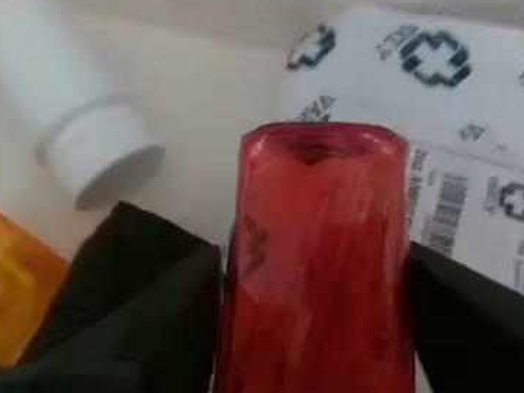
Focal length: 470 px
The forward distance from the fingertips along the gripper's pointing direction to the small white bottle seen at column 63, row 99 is 10.2 centimetres.
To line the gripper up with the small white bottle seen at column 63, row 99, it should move 9.5 centimetres to the left and 1.8 centimetres up.
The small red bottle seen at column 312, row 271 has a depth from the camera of 8.6 centimetres.
